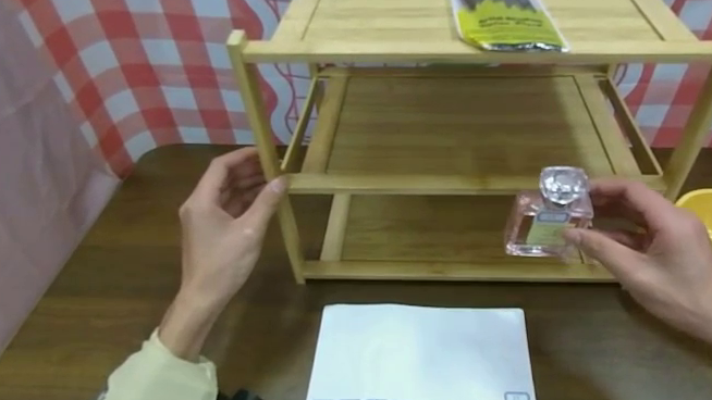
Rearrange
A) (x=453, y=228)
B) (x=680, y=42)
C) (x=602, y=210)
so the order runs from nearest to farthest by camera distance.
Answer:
(x=680, y=42), (x=602, y=210), (x=453, y=228)

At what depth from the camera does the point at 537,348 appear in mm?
493

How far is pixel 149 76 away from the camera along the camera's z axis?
687 millimetres

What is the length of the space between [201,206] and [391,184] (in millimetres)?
155

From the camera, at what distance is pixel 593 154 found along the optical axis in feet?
1.52

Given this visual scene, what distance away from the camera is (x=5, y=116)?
51.6 cm

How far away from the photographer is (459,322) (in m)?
0.52

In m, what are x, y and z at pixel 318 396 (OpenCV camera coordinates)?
(-0.030, 0.188, 0.480)

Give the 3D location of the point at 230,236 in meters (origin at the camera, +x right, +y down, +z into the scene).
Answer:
(-0.095, 0.030, 0.422)

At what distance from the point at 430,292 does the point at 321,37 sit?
0.31 metres

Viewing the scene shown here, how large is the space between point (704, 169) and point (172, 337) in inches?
25.75

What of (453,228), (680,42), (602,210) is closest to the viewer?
(680,42)

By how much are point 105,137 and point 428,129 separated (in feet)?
1.37

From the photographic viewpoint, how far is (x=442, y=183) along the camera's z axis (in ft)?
1.49

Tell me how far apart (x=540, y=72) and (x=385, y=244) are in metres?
0.28

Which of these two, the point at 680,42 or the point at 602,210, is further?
the point at 602,210

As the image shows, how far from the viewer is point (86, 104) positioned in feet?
2.12

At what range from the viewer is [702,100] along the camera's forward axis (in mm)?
359

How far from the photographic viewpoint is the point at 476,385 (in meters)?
0.47

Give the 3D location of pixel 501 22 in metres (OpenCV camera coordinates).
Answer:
(0.103, -0.140, 0.358)

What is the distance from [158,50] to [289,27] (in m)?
0.33
